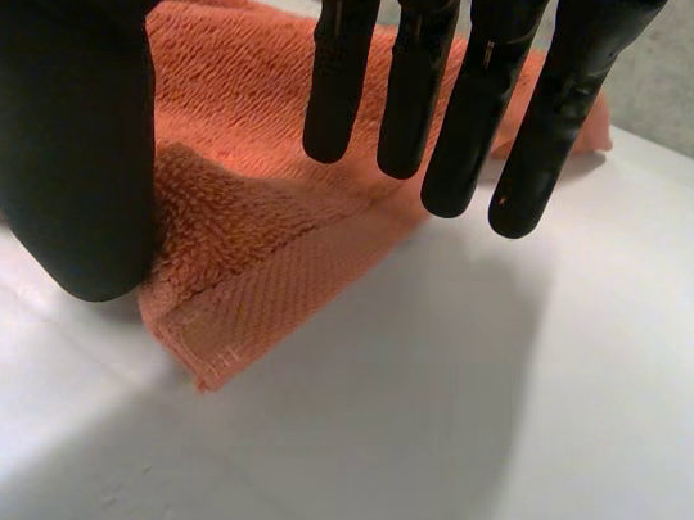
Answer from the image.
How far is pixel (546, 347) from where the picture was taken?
24.8 cm.
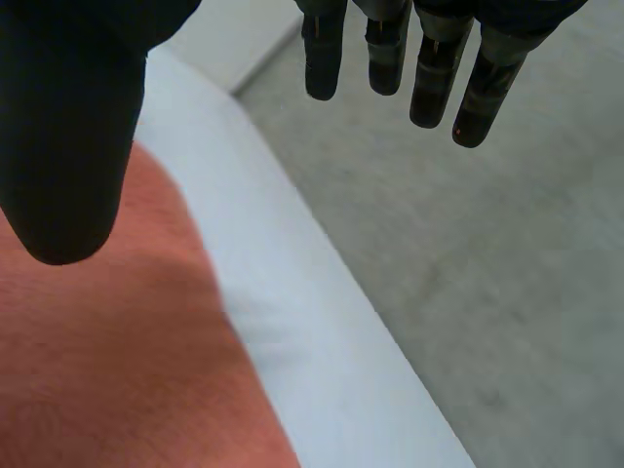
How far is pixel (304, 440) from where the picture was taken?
32.2 cm.
